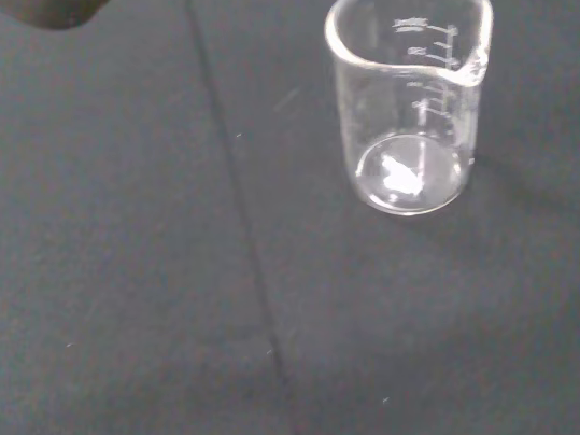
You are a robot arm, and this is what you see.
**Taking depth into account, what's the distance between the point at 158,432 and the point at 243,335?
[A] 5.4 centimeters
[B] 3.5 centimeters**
[A] 5.4 centimeters

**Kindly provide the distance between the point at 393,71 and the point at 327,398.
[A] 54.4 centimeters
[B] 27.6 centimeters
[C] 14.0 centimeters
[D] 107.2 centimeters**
[C] 14.0 centimeters

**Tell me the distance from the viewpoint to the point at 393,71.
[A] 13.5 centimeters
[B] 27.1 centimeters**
[B] 27.1 centimeters

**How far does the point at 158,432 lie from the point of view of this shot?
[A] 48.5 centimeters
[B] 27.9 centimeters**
[B] 27.9 centimeters

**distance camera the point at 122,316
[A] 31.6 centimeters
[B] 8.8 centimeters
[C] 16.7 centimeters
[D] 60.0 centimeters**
[A] 31.6 centimeters

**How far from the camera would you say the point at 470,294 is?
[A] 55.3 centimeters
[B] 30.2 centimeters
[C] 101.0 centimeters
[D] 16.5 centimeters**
[B] 30.2 centimeters

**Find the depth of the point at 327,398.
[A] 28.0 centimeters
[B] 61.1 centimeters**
[A] 28.0 centimeters

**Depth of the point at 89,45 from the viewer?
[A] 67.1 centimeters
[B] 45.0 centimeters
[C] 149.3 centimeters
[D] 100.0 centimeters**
[B] 45.0 centimeters

